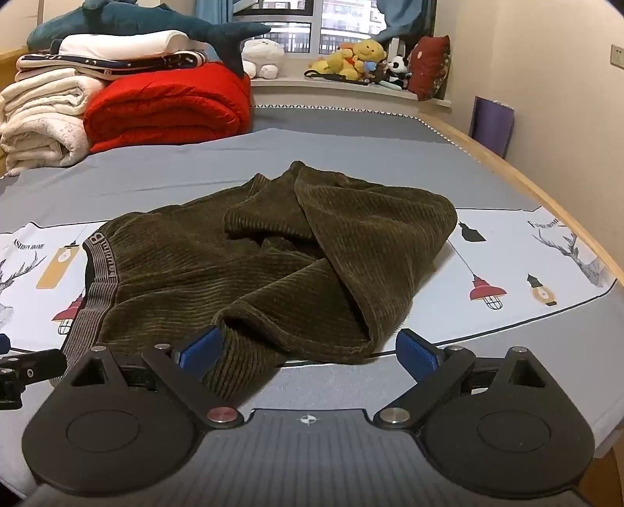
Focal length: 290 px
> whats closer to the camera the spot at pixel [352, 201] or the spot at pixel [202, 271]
The spot at pixel [202, 271].
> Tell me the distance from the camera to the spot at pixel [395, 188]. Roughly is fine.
44 cm.
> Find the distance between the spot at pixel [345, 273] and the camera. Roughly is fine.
34 cm.
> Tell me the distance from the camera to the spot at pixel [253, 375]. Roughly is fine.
26 cm.
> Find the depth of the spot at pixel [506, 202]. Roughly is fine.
67 cm.
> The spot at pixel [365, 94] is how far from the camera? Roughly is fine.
126 cm.
